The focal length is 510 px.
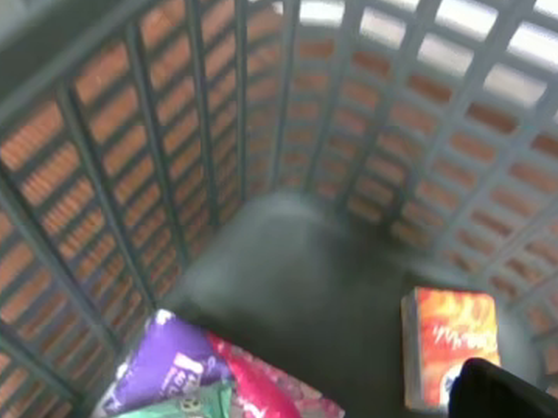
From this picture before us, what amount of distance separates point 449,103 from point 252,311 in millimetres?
177

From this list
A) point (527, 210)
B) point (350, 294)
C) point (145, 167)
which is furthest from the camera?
point (350, 294)

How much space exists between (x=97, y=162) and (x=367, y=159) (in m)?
0.192

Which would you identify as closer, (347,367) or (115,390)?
(115,390)

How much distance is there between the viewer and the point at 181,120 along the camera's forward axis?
23.7 centimetres

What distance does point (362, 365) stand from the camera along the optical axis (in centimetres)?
33.8

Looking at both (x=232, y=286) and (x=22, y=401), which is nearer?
(x=22, y=401)

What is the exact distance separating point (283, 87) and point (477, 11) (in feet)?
0.350

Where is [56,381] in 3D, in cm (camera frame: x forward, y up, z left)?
(25.4, -9.2, 11.8)

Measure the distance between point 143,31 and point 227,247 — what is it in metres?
0.203

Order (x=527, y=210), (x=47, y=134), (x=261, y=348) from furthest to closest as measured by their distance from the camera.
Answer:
1. (x=261, y=348)
2. (x=527, y=210)
3. (x=47, y=134)

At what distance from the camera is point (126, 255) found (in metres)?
0.256

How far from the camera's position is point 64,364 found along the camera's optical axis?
0.254 metres

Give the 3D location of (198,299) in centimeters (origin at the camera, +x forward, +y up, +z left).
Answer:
(34.1, -6.2, 5.6)

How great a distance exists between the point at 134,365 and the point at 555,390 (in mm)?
247

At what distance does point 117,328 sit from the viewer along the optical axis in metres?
0.288

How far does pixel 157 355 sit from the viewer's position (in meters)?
0.273

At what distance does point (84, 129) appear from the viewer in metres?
0.179

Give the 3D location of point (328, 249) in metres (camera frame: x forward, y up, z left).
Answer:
(0.376, -0.029, -0.034)

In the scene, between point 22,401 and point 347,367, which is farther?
point 347,367

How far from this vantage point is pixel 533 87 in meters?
0.255

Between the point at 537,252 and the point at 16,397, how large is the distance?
0.984 ft

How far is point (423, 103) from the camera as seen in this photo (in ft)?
0.943
